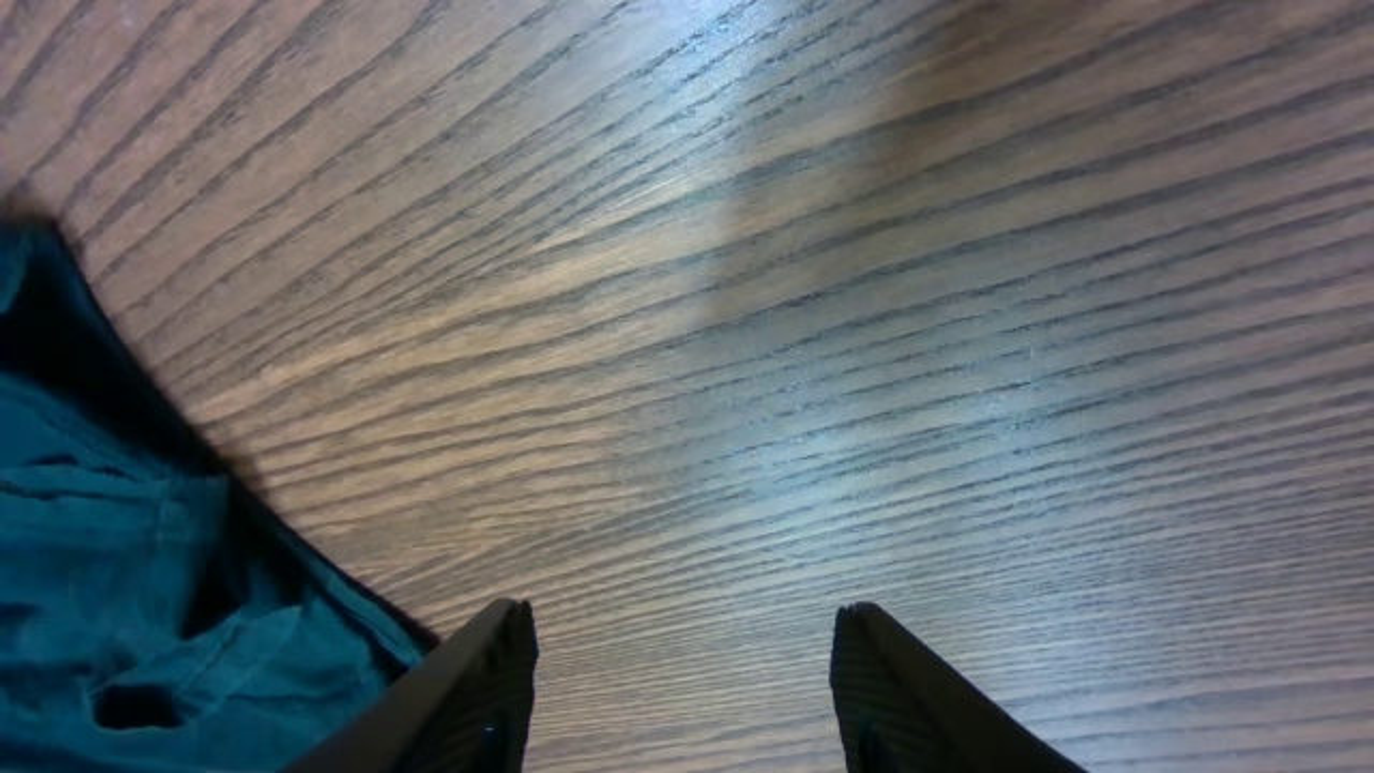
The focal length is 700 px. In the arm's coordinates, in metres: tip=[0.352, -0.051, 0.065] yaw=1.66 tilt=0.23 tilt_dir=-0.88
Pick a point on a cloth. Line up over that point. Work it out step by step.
Cloth: at (198, 647)
Where the gripper would land: (745, 371)
Error right in the picture: about -0.190 m
Error up in the picture: about -0.132 m
Picture right, in the arm's axes = (cos(yaw), sin(yaw)) = (cos(1.66), sin(1.66)) = (-0.089, 0.996)
Picture up, in the arm's axes = (-sin(yaw), cos(yaw)) = (-0.996, -0.089)
Move = error right * picture right + error up * picture up = -0.190 * (-0.089, 0.996) + (-0.132) * (-0.996, -0.089) = (0.148, -0.177) m
Target = tip + move = (0.352, -0.051) + (0.148, -0.177) = (0.500, -0.228) m
Length of the move = sqrt(0.148^2 + (-0.177)^2) = 0.231 m
Lined up before the move (within 0.02 m)? 0.231 >= 0.02, so no
